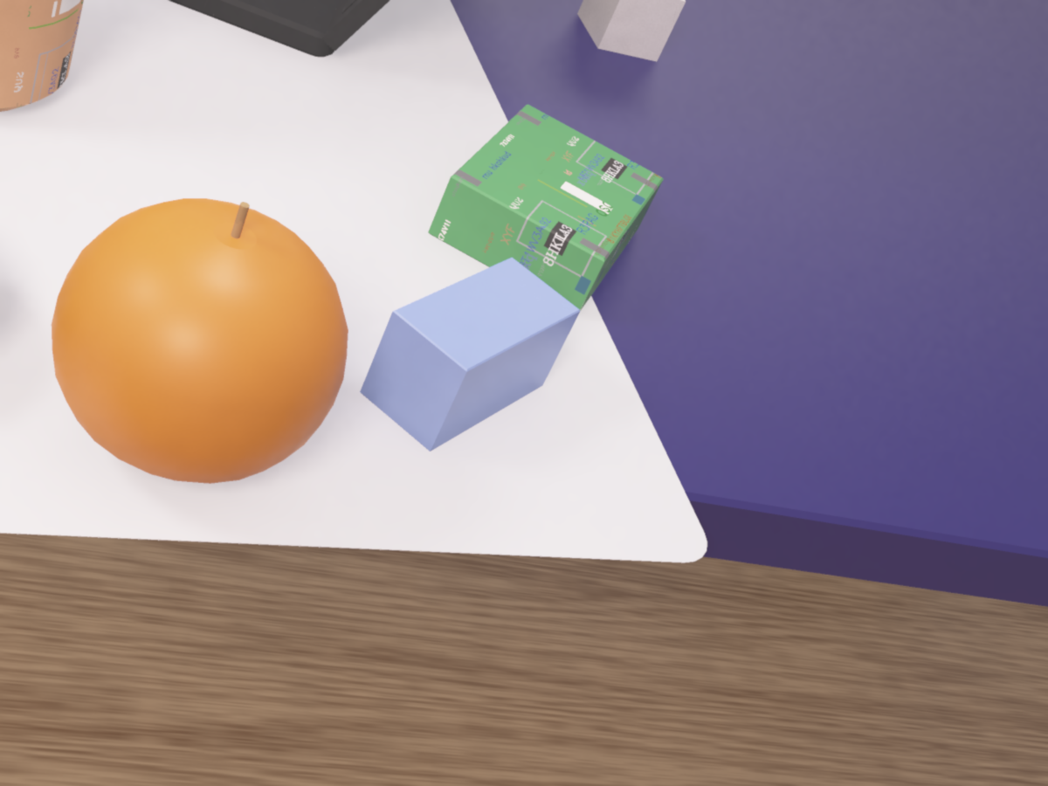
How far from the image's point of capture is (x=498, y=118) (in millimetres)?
651

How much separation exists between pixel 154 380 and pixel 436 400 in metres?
0.11

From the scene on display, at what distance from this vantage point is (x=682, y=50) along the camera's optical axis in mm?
795

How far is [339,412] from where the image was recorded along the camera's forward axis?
45.8 cm

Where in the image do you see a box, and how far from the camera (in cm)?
(546, 203), 55.0 cm

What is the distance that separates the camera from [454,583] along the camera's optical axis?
142.5 centimetres

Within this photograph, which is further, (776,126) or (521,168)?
(776,126)

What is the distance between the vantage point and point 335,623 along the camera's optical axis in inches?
52.34

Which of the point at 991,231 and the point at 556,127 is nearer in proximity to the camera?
the point at 556,127

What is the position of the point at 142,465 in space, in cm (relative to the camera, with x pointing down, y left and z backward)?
(1.9, 10.2, -38.4)

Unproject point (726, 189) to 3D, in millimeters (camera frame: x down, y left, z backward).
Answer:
(-97, -96, -684)

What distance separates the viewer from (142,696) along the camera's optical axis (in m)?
1.19

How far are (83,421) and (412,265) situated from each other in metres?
0.18

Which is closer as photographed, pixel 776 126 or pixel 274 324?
pixel 274 324

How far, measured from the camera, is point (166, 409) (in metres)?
0.37

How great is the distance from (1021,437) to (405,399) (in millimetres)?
293

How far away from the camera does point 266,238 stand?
1.263 feet

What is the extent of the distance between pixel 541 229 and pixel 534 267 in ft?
0.05
